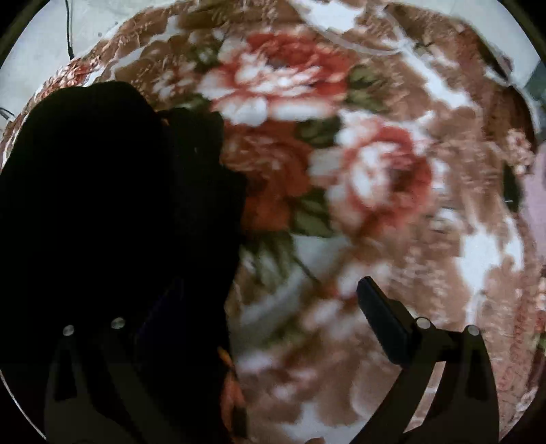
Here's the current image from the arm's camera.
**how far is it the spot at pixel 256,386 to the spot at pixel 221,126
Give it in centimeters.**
Approximately 23.4 centimetres.

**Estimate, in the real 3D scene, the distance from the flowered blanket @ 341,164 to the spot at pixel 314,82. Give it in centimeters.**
Approximately 10.9 centimetres.

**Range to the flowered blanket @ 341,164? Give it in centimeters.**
Approximately 17.3 centimetres.

